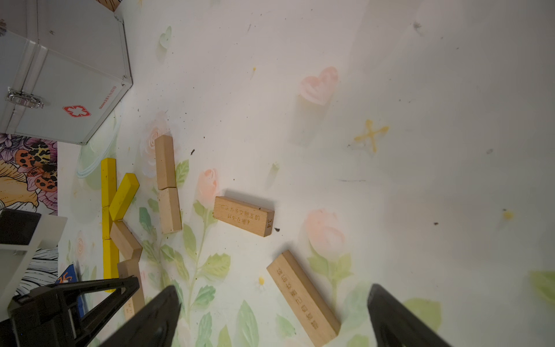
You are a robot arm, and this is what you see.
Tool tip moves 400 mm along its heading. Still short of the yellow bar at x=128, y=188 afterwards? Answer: No.
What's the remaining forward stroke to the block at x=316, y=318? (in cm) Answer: 3.8 cm.
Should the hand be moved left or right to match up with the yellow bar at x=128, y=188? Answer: Left.
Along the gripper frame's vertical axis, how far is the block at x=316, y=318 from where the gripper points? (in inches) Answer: 3.4 in down.
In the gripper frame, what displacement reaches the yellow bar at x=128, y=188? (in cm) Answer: 25.6 cm left, 7.5 cm down, 23.5 cm forward.
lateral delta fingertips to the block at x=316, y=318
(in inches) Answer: 1.5 in right.
